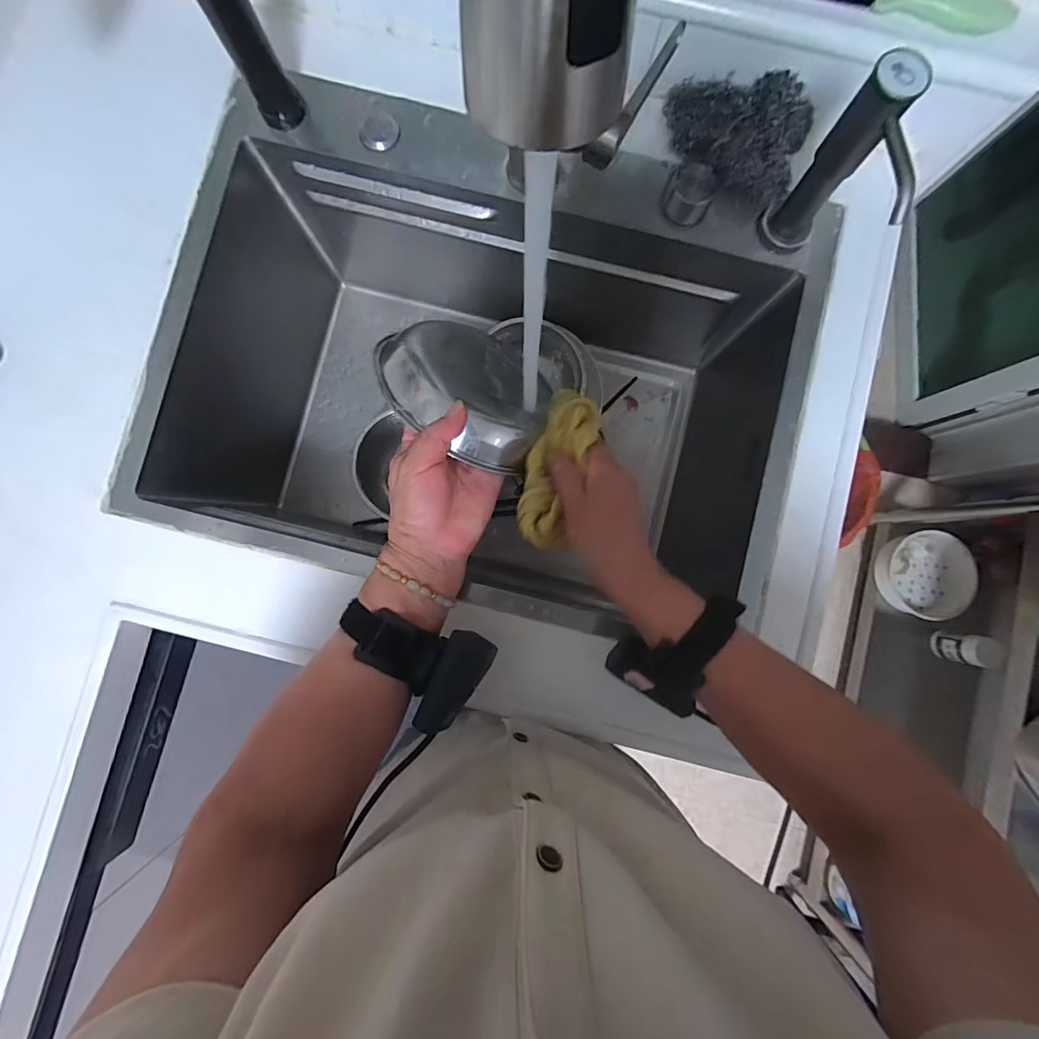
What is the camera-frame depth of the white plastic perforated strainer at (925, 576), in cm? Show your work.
Edges: (873, 575), (978, 575)
Actual size across the view ≈ 27.0 cm
Apparent size = 978 − 873 = 105 px
Focal length ≈ 440 px
Depth = focal length × actual size / apparent size = 440 × 27.0 / 105 = 113.1 cm
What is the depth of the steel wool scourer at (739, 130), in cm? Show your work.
Edges: (662, 116), (813, 116)
Actual size across the view ≈ 13.2 cm
Apparent size = 813 − 662 = 151 px
Depth = focal length × actual size / apparent size = 440 × 13.2 / 151 = 38.5 cm
